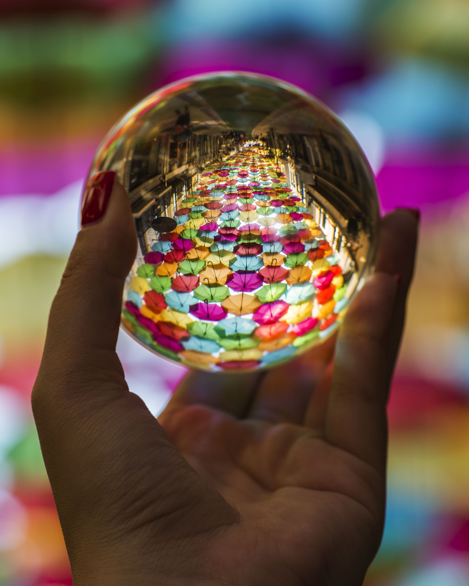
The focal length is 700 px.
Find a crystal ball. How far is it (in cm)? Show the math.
Location: (240, 220)
Opposite edges: (226, 72), (254, 367)
Apparent size = √((254 - 226)² + (367 - 72)²) = 296 px
True size ≈ 8.0 cm
Depth = focal length × true size / apparent size = 700 × 8.0 / 296 = 18.9 cm
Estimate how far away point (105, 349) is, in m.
0.190
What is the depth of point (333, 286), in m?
0.199
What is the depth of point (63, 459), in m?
0.183
